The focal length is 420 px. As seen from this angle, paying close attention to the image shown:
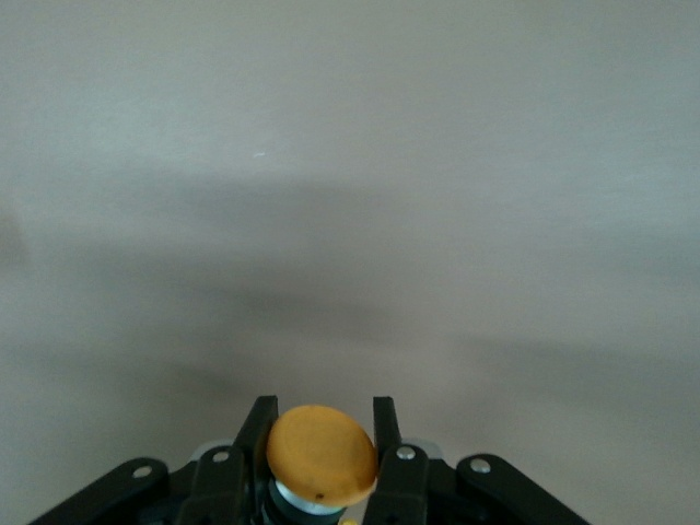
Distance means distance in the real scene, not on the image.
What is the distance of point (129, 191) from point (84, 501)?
0.265 m

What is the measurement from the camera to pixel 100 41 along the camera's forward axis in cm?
29.9

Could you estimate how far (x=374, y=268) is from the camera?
0.294 m

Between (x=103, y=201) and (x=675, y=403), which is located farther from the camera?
(x=103, y=201)

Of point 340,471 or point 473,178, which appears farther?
point 473,178

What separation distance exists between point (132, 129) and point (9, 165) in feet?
0.374

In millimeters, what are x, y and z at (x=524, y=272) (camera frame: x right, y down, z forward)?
(112, 6, 276)

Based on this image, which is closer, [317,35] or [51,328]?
[317,35]

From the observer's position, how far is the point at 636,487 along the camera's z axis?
0.285m

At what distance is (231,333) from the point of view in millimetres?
321

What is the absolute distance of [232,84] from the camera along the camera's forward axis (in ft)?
0.946

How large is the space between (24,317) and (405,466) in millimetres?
377

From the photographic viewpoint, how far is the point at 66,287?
33.9 cm

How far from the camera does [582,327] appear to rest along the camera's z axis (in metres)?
0.274

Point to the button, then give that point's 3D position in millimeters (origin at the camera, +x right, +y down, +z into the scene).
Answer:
(322, 457), at (-10, 63, 137)

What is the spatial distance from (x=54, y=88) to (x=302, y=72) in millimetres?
191

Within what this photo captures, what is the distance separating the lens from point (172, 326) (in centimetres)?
32.8

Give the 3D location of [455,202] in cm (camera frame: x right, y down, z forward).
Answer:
(6.7, -4.0, 27.7)
